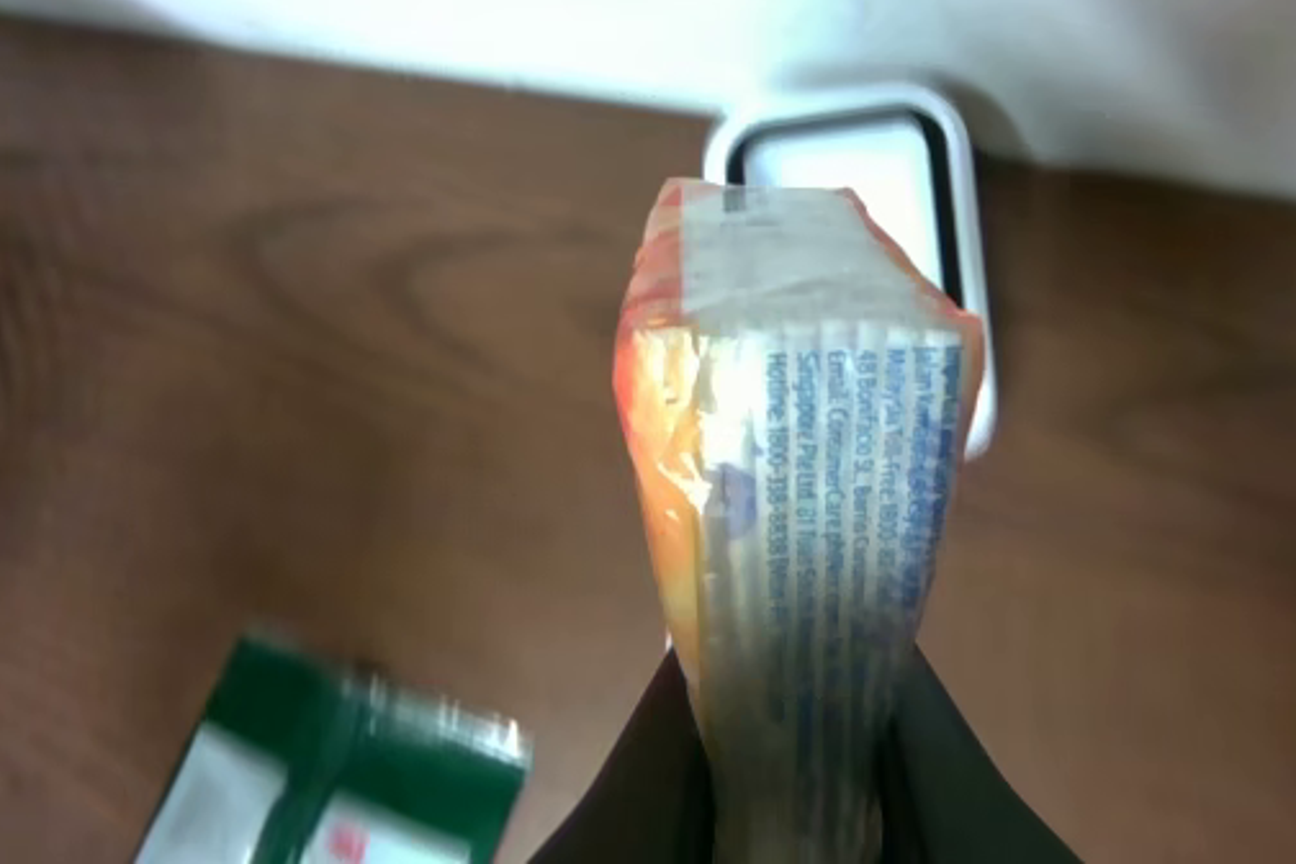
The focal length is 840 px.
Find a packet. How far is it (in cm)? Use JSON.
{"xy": [795, 348], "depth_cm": 5.7}
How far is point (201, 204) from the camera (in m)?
0.408
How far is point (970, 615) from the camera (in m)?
0.317
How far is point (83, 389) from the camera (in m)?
0.392
